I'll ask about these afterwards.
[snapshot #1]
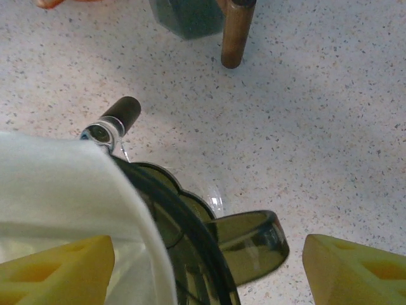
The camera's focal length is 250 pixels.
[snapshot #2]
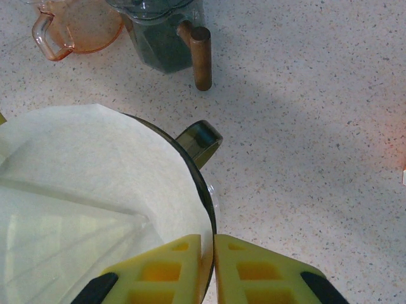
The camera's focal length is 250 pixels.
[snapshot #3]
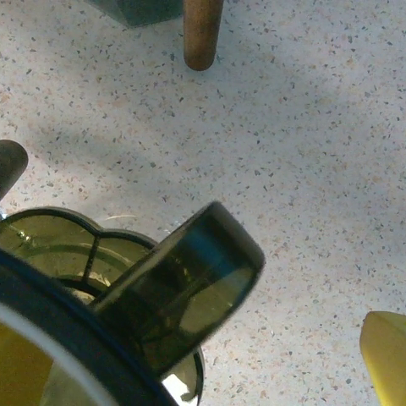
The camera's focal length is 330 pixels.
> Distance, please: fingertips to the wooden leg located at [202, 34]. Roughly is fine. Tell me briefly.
Estimated at 15 centimeters.
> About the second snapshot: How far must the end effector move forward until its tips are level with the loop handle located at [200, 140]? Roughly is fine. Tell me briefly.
4 centimeters in the pointing direction.
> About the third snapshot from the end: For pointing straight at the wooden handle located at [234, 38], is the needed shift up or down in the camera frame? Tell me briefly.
Head up to aim at the wooden handle located at [234, 38].
